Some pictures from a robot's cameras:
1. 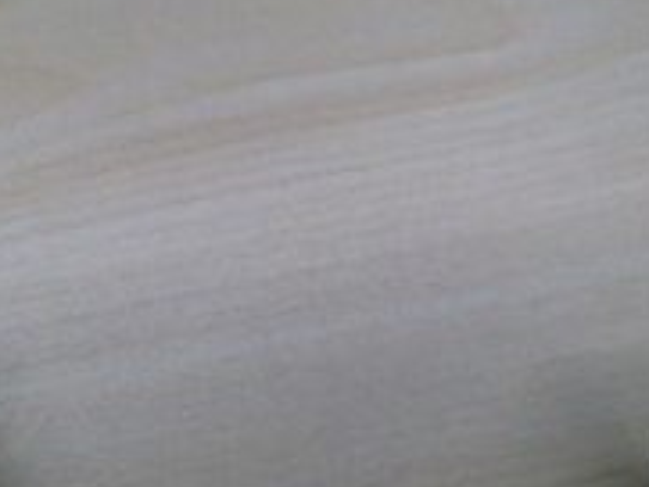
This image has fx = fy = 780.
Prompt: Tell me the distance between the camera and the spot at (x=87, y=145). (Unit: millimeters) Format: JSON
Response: {"value_mm": 121}

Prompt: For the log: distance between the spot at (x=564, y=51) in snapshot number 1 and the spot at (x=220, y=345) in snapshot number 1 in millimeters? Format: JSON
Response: {"value_mm": 78}

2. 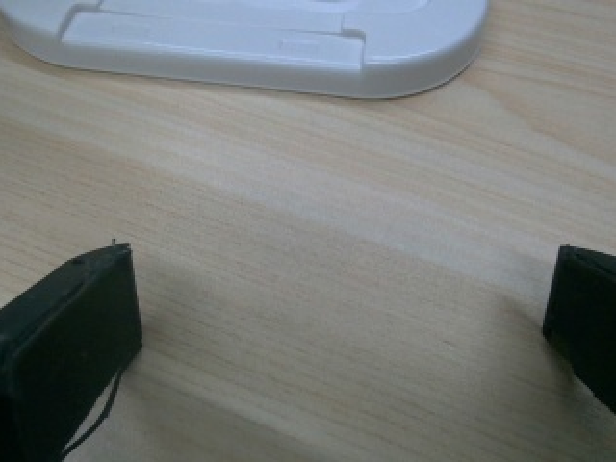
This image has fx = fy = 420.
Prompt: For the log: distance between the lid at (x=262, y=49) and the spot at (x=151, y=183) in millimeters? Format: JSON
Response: {"value_mm": 52}

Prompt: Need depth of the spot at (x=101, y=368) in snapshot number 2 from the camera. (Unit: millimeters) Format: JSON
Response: {"value_mm": 68}

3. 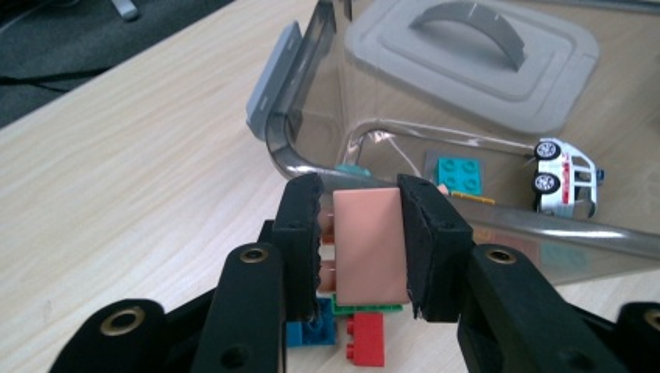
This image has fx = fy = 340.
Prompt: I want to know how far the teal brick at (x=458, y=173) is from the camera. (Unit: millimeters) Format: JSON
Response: {"value_mm": 273}

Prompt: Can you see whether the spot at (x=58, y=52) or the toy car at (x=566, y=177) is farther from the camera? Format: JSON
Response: {"value": "spot at (x=58, y=52)"}

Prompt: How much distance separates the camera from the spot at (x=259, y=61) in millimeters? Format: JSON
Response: {"value_mm": 381}

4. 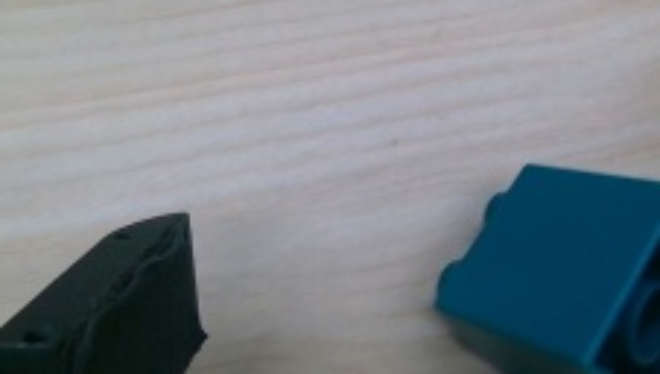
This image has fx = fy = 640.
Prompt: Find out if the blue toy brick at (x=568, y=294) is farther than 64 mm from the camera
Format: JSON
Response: {"value": true}

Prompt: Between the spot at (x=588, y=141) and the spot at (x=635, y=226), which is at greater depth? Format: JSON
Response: {"value": "spot at (x=588, y=141)"}

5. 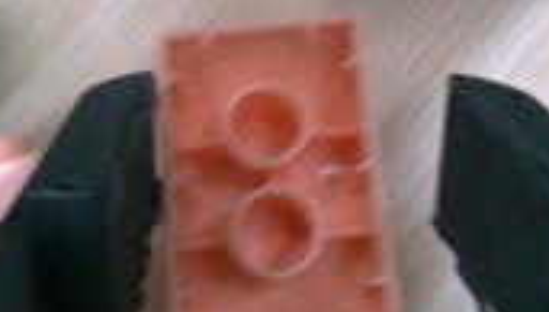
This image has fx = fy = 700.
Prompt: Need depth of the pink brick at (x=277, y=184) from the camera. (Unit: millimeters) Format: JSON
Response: {"value_mm": 94}

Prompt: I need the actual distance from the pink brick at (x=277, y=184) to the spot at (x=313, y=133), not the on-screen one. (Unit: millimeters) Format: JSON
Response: {"value_mm": 8}

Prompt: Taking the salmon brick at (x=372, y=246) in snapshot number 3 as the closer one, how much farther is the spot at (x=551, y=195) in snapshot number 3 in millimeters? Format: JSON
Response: {"value_mm": 140}

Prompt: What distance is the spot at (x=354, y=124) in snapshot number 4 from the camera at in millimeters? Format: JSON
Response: {"value_mm": 130}

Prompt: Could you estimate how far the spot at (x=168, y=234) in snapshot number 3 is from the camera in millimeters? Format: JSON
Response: {"value_mm": 289}

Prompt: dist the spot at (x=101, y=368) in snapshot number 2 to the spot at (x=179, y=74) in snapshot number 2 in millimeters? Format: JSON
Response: {"value_mm": 96}

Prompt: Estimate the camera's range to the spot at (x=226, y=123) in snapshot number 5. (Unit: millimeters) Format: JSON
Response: {"value_mm": 91}

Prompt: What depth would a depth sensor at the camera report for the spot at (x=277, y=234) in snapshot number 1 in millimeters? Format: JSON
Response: {"value_mm": 116}

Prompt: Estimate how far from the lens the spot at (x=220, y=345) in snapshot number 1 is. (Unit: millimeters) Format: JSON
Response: {"value_mm": 106}

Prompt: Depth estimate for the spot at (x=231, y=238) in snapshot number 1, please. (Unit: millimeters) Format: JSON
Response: {"value_mm": 115}

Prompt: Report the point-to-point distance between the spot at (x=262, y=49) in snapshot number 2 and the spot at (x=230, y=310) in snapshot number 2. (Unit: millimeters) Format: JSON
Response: {"value_mm": 79}

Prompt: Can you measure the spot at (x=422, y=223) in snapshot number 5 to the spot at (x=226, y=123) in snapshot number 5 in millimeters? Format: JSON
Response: {"value_mm": 49}

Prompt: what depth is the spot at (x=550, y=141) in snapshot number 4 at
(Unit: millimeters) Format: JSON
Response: {"value_mm": 126}

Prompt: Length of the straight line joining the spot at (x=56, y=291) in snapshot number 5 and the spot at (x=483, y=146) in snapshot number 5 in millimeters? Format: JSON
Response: {"value_mm": 53}

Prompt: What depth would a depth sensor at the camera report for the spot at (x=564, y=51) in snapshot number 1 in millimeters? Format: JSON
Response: {"value_mm": 139}

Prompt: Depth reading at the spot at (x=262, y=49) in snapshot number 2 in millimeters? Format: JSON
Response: {"value_mm": 126}

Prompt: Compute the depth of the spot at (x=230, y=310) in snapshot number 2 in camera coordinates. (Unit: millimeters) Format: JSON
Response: {"value_mm": 100}

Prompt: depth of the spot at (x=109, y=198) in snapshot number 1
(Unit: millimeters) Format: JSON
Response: {"value_mm": 116}

